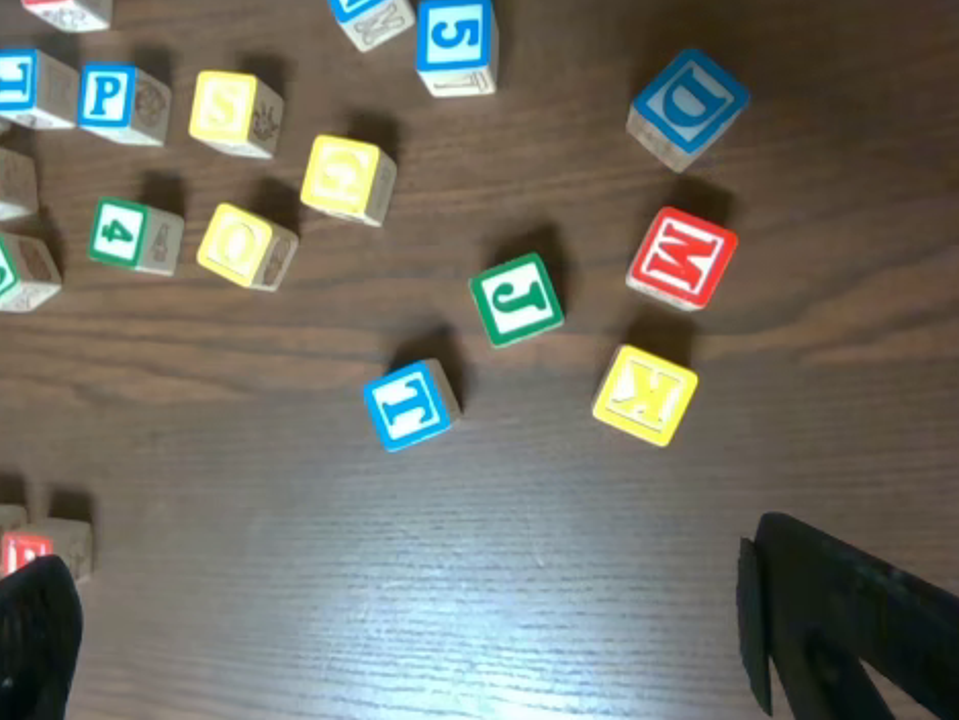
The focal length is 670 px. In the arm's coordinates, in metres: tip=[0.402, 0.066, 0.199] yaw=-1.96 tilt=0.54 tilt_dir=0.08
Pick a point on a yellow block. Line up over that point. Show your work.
Yellow block: pixel (649, 385)
Where the gripper would land: (515, 448)
Gap right in the picture ≈ 0.053 m
Gap up in the picture ≈ 0.028 m
Picture right, in the arm's axes = (cos(yaw), sin(yaw)) = (cos(-1.96), sin(-1.96)) = (-0.379, -0.925)
Picture up, in the arm's axes = (-sin(yaw), cos(yaw)) = (0.925, -0.379)
Move = gap right × picture right + gap up × picture up = 0.053 × (-0.379, -0.925) + 0.028 × (0.925, -0.379) = (0.006, -0.060) m
Goal = tip + move = (0.402, 0.066) + (0.006, -0.060) = (0.408, 0.006) m
Length of the move = √(0.006² + (-0.060)²) = 0.060 m
Lined up before the move (within 0.02 m)? 0.060 ≥ 0.02, so no
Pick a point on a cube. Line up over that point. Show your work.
Cube: pixel (348, 185)
Where the gripper would land: (515, 448)
Gap right in the picture ≈ -0.066 m
Gap up in the picture ≈ 0.113 m
Picture right, in the arm's axes = (cos(yaw), sin(yaw)) = (cos(-1.96), sin(-1.96)) = (-0.379, -0.925)
Picture up, in the arm's axes = (-sin(yaw), cos(yaw)) = (0.925, -0.379)
Move = gap right × picture right + gap up × picture up = -0.066 × (-0.379, -0.925) + 0.113 × (0.925, -0.379) = (0.130, 0.018) m
Goal = tip + move = (0.402, 0.066) + (0.130, 0.018) = (0.532, 0.084) m
Length of the move = √(0.130² + 0.018²) = 0.131 m
Lined up before the move (within 0.02 m)? 0.131 ≥ 0.02, so no
